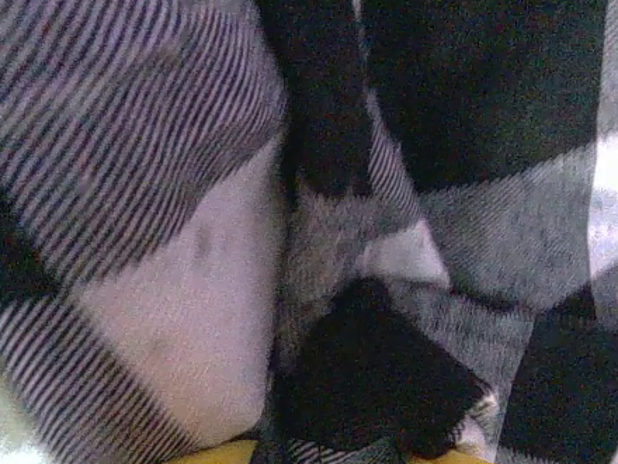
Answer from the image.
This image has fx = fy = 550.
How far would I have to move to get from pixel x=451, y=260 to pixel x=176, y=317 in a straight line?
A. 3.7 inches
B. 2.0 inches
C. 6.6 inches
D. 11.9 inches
B
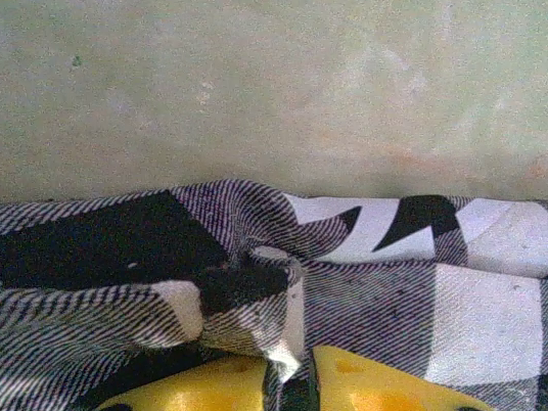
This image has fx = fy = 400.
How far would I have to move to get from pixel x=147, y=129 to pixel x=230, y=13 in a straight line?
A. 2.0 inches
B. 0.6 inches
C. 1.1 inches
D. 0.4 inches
C
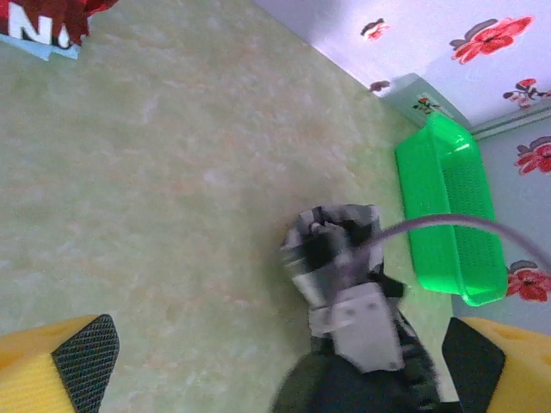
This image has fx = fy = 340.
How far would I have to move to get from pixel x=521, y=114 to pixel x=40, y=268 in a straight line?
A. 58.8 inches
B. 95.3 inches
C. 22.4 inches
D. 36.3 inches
D
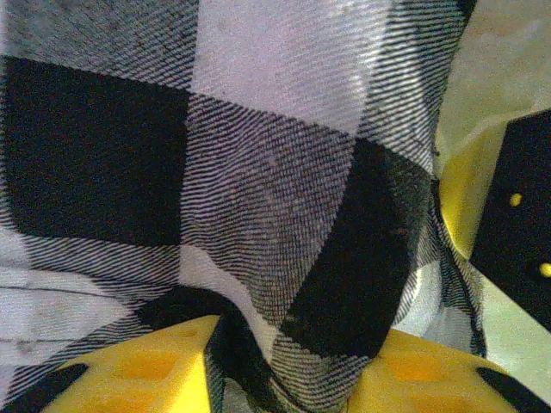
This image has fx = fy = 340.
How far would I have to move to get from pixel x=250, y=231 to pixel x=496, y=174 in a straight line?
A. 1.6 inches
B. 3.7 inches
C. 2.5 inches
C
